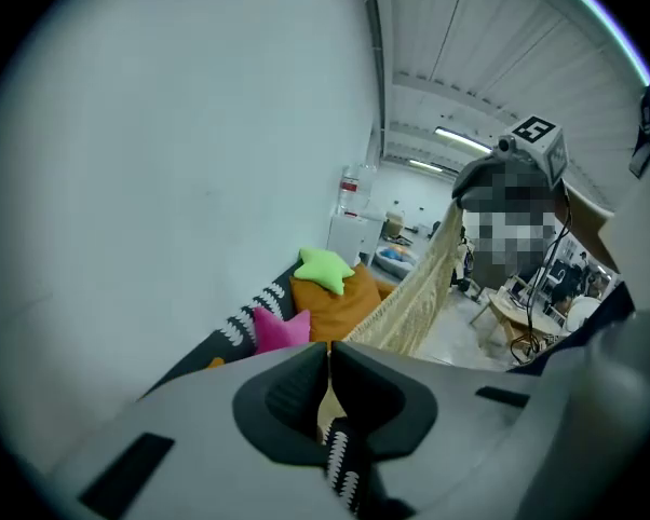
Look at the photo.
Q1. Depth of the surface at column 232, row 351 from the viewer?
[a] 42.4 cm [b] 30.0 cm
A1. [a]

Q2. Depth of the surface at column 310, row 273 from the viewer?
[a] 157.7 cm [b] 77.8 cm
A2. [b]

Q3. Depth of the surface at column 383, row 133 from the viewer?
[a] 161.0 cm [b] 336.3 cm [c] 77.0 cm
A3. [b]

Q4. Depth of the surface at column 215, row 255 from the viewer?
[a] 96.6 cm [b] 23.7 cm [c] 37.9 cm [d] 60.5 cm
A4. [c]

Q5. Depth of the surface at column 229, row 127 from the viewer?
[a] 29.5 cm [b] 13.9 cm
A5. [a]

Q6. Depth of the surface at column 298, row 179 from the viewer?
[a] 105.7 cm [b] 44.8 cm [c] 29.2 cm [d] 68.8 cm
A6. [d]

